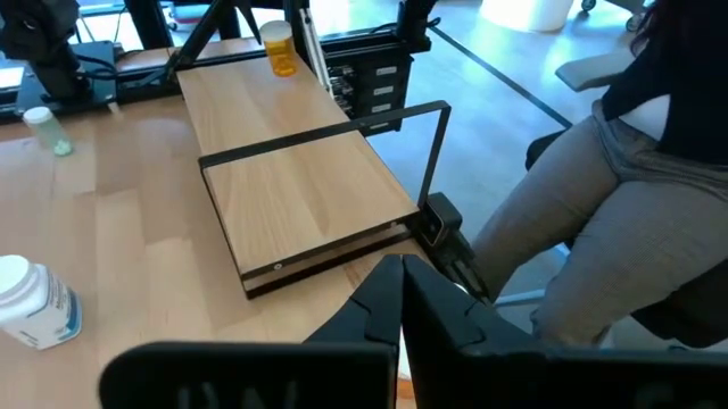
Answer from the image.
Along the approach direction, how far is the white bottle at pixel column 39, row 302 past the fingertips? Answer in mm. About 153 millimetres along the axis.
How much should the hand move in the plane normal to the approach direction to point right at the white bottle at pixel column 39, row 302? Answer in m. The gripper should go 0.275 metres left and 0.117 metres down.
